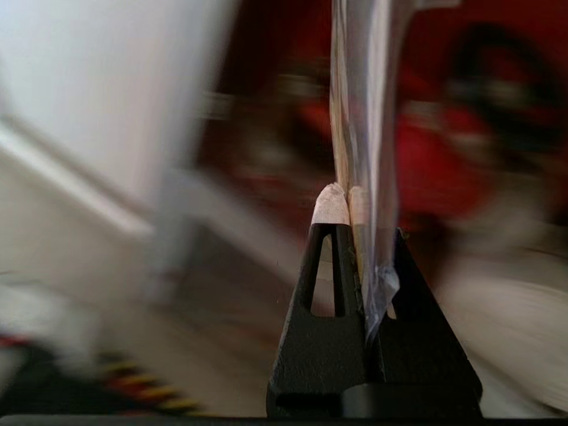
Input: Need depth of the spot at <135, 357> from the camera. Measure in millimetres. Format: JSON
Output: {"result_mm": 1210}
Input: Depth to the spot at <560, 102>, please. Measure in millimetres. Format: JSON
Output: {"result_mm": 314}
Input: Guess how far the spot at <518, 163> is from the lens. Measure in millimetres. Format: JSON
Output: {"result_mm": 324}
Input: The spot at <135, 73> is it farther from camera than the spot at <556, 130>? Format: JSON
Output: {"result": true}
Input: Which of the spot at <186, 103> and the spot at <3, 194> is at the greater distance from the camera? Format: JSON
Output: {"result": "spot at <3, 194>"}
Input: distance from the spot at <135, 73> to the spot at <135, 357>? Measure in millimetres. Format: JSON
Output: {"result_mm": 859}
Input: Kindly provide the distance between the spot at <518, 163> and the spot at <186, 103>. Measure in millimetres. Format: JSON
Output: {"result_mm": 296}
